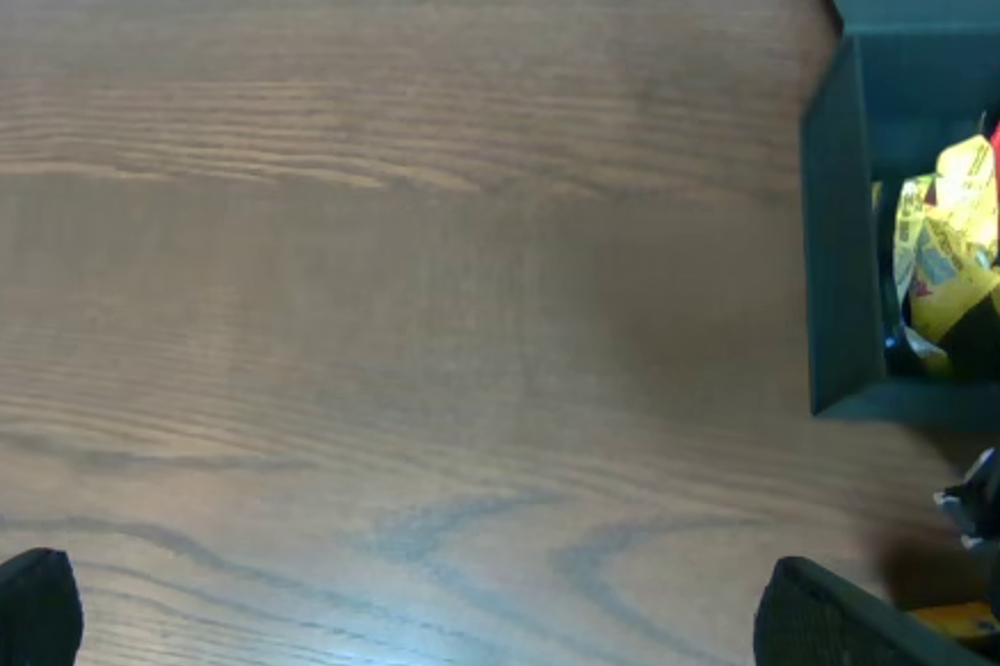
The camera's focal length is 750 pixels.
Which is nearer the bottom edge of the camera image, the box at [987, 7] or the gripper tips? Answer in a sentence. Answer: The gripper tips are nearer the bottom of the camera image than the box at [987, 7].
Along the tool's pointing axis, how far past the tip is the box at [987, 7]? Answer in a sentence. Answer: Ignoring sideways offset, the box at [987, 7] is ahead of the fingertips along the gripper's axis by 0.321 m.
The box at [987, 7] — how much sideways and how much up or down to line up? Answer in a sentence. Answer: The alignment correction needed for the box at [987, 7] in the gripper's frame is 0.280 m right and 0.056 m up.
